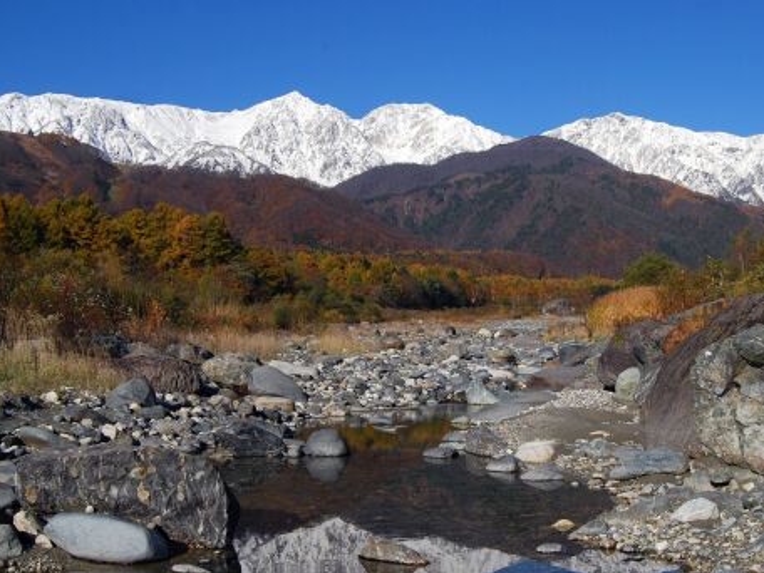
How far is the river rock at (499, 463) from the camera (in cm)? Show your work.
Opposite edges: (485, 466), (518, 466)
True size ≈ 38.4 cm
Size in the image = 518 - 485 = 33 px
Focal length ≈ 930 px
Distance from the camera = focal length * true size / size in the image = 930 * 38.4 / 33 = 1082.2 cm
